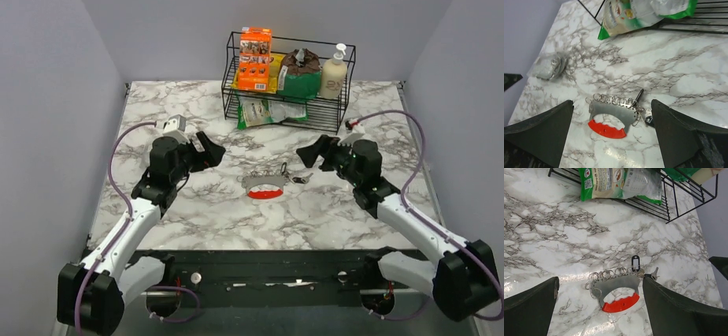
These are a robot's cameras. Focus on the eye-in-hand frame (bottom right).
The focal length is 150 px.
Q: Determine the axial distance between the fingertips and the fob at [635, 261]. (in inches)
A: 7.6 inches ahead.
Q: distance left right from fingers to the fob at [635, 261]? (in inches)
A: Around 3.5 inches to the right.
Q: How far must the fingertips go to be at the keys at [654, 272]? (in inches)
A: 13.7 inches.
